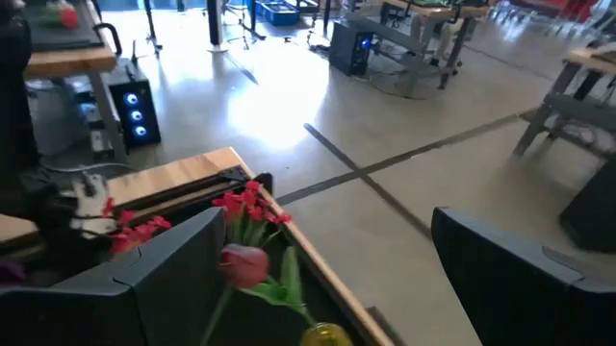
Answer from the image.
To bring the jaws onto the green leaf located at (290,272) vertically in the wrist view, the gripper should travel 13.6 cm down.
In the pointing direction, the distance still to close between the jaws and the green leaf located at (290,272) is 14.5 cm.
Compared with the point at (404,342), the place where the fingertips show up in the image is higher.
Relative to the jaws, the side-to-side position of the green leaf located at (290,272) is 2.6 cm left.
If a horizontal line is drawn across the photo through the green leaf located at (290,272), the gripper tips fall above it.
